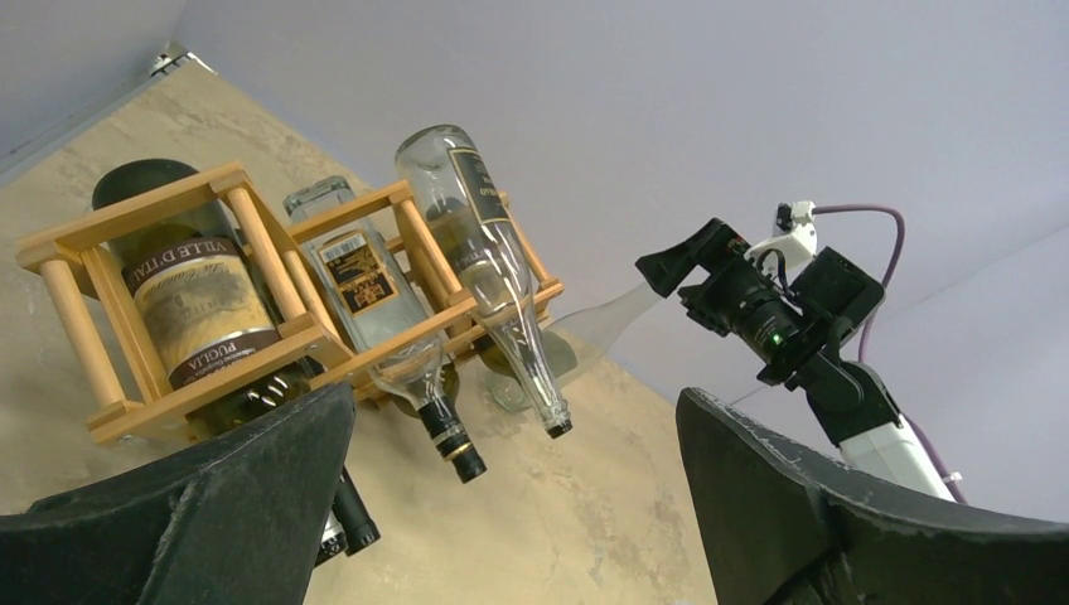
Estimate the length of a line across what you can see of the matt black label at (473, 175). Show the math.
Real size: about 7.6 cm
Opposite edges: (461, 149), (495, 220)
Apparent size = sqrt((495 - 461)^2 + (220 - 149)^2) = 79 px
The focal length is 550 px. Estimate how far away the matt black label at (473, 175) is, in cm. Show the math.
Depth = focal length * real size / apparent size = 550 * 7.6 / 79 = 52.9 cm
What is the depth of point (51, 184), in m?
0.49
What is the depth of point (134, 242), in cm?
34.8
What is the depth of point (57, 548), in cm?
5.6
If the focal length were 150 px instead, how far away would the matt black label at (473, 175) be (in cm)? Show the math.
Depth = focal length * real size / apparent size = 150 * 7.6 / 79 = 14.4 cm
